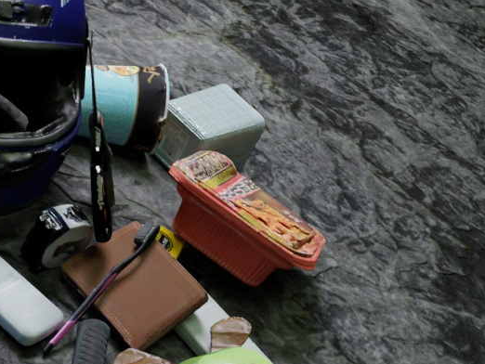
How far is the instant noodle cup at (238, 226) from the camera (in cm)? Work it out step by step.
Opposite edges: (175, 161), (311, 270)
Actual size across the view ≈ 19.5 cm
Apparent size = sqrt((311 - 175)^2 + (270 - 161)^2) = 174 px
Focal length ≈ 850 px
Depth = focal length * actual size / apparent size = 850 * 19.5 / 174 = 95.3 cm
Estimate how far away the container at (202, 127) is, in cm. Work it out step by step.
Opposite edges: (163, 126), (266, 126)
Actual size across the view ≈ 13.0 cm
Apparent size = 266 - 163 = 103 px
Depth = focal length * actual size / apparent size = 850 * 13.0 / 103 = 107.3 cm
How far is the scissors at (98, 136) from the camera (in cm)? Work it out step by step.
Opposite edges: (90, 34), (97, 243)
Actual size across the view ≈ 21.4 cm
Apparent size = sqrt((97 - 90)^2 + (243 - 34)^2) = 209 px
Depth = focal length * actual size / apparent size = 850 * 21.4 / 209 = 87.0 cm
